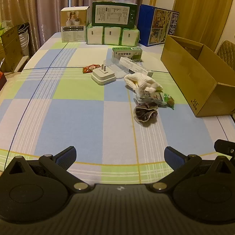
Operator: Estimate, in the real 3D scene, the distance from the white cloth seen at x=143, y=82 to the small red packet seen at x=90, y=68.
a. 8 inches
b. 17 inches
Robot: a
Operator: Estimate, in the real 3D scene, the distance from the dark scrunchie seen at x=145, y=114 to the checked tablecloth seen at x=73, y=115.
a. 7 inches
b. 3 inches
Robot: a
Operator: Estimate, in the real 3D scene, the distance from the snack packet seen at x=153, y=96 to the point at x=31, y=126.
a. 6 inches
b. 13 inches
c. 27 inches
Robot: b
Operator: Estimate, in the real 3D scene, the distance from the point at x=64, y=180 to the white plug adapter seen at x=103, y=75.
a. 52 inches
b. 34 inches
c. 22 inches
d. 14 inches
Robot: d
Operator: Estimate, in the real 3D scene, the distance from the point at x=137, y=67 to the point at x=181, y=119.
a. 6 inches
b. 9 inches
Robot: b
